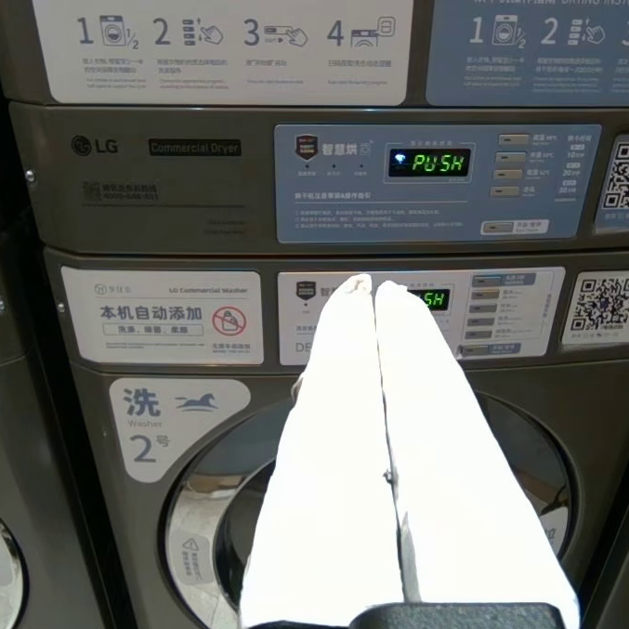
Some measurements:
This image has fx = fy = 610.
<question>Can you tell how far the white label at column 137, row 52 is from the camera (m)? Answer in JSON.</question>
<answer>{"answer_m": 0.47}</answer>
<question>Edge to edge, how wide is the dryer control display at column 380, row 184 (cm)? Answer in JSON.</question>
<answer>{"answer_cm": 10}</answer>
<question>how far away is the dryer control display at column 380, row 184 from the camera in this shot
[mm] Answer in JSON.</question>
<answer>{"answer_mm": 532}</answer>
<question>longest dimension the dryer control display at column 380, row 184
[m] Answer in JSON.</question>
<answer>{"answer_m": 0.28}</answer>
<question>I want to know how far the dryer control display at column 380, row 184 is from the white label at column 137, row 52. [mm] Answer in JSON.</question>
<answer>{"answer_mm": 221}</answer>
